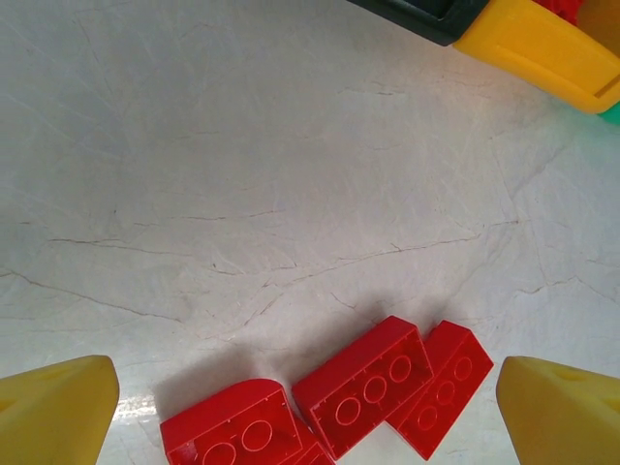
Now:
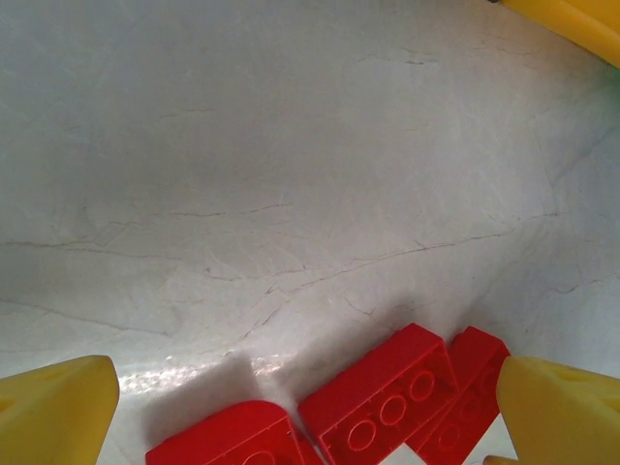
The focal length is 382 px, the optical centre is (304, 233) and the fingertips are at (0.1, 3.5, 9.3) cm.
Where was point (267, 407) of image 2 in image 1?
[265, 382]
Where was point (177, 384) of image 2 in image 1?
[187, 364]
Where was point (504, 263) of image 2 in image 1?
[472, 265]
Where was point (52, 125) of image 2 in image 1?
[92, 145]
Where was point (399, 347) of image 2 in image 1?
[379, 335]
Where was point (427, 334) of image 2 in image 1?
[404, 323]
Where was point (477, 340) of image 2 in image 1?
[449, 331]
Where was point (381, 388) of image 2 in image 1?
[363, 367]
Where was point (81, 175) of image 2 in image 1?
[113, 185]
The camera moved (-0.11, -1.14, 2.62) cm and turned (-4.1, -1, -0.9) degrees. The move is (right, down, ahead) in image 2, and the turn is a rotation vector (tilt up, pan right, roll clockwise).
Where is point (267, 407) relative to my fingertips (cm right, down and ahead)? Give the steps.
Match in image 1: (265, 382)
Lens distortion: small
Corrected for the turn = (265, 382) rotated by (4.1, 1, 0.9) degrees = (271, 351)
Parallax in y = 351 - 407 = -56 px
Pixels from centre = 351 - 233 = 118 px
Depth = (focal length · move down - pixels from centre · move ahead) / parallax = (382 · (-1.14) - 118 · 2.62) / (-56) = (-435.48 - 309.16) / (-56) = -744.64 / (-56) = 13.3 cm
Right of the camera = (x - centre x) · depth / focal length = (267 - 304) · 13.3 / 382 = -1.3 cm
Down from the camera = (y - centre y) · depth / focal length = (407 - 233) · 13.3 / 382 = 6.1 cm
Offset = (right, down, depth) - fingertips = (-1.3, 6.1, 13.3) - (0.1, 3.5, 9.3) = (-1.4, 2.6, 4.0) cm
Between the fingers? no
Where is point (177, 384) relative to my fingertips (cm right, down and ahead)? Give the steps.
Match in image 1: (187, 364)
Lens distortion: small
Corrected for the turn = (187, 364) rotated by (4.1, 1, 0.9) degrees = (195, 332)
Parallax in y = 332 - 384 = -52 px
Pixels from centre = 332 - 233 = 99 px
Depth = (focal length · move down - pixels from centre · move ahead) / parallax = (382 · (-1.14) - 99 · 2.62) / (-52) = (-435.48 - 259.38) / (-52) = -694.86 / (-52) = 13.4 cm
Right of the camera = (x - centre x) · depth / focal length = (177 - 304) · 13.4 / 382 = -4.5 cm
Down from the camera = (y - centre y) · depth / focal length = (384 - 233) · 13.4 / 382 = 5.3 cm
Offset = (right, down, depth) - fingertips = (-4.5, 5.3, 13.4) - (0.1, 3.5, 9.3) = (-4.6, 1.8, 4.1) cm
Between the fingers? no
